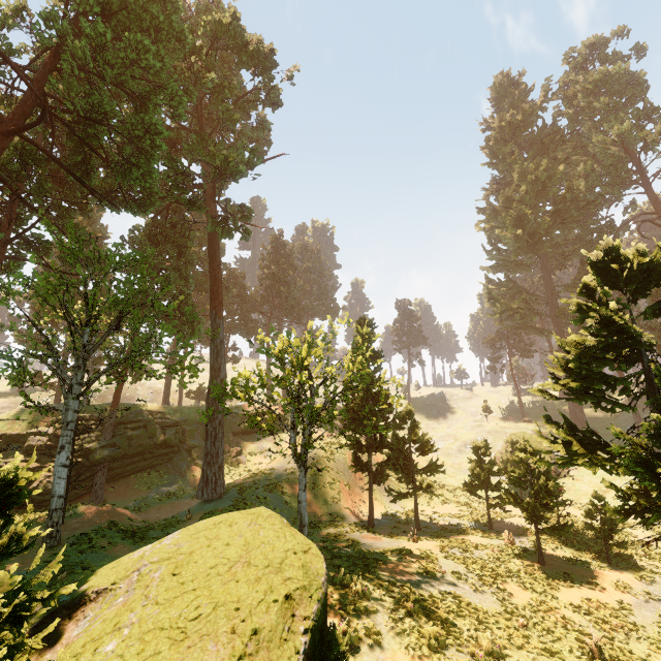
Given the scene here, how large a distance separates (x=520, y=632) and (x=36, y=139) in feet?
140

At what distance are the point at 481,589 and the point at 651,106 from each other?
59136mm

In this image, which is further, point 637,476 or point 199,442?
point 199,442

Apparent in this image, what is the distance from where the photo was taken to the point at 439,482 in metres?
34.6

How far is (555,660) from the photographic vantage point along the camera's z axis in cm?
1031

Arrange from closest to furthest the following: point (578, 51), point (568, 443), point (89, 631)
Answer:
point (89, 631), point (568, 443), point (578, 51)

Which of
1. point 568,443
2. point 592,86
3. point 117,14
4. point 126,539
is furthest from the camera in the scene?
point 592,86

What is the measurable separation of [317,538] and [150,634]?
17.6 metres

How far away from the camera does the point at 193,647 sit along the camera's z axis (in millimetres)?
4148

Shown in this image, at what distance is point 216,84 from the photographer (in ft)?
90.3

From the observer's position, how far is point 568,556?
18984 mm

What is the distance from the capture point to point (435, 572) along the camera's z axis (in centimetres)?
1391

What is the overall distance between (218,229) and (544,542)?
99.8 feet

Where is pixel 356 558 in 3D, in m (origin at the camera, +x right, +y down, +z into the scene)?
(1.15, 9.91, 14.38)

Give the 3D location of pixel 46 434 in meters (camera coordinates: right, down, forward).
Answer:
(-23.80, 8.72, 27.75)

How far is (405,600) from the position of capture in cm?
1141

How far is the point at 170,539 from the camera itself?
709 cm

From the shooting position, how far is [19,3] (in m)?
18.8

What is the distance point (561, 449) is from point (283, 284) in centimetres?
4950

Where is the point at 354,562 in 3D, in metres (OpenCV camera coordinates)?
(1.00, 9.57, 13.64)

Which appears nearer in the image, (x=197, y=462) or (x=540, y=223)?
(x=197, y=462)

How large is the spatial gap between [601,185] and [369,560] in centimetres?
5767

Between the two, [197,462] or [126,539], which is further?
[197,462]
